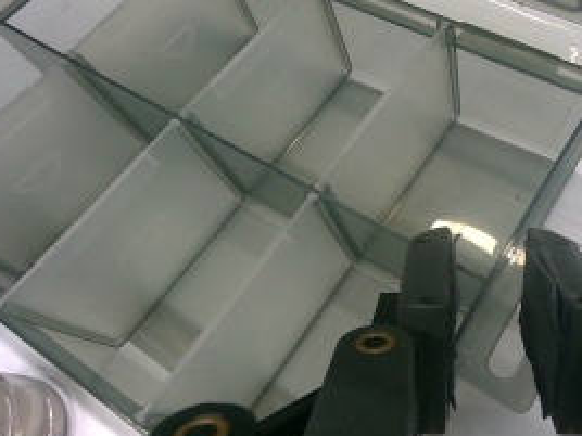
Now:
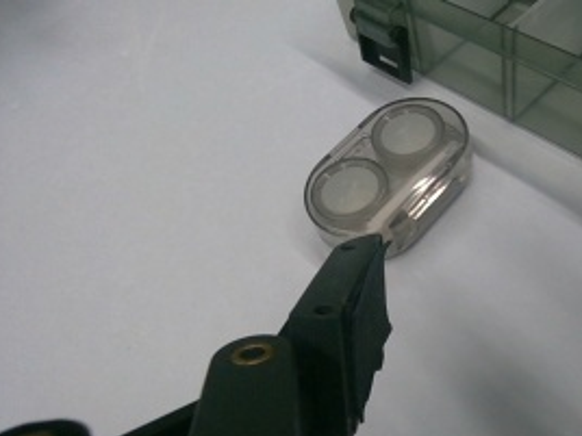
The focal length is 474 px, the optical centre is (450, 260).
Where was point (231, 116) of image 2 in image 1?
out of view
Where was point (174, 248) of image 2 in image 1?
out of view
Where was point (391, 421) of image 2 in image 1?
out of view
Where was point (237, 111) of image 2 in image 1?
out of view
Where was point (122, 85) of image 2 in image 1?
out of view
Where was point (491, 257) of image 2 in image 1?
out of view
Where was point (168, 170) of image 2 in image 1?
out of view
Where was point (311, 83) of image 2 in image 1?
out of view
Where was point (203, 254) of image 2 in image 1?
out of view
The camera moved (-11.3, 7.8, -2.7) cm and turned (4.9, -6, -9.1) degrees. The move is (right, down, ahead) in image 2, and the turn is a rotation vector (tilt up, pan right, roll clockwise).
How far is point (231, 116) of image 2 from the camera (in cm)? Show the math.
Same point in image 1: out of view, so can't triangulate
Estimated depth ≈ 20.3 cm
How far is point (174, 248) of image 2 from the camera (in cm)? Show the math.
Same point in image 1: out of view, so can't triangulate
Estimated depth ≈ 17.1 cm
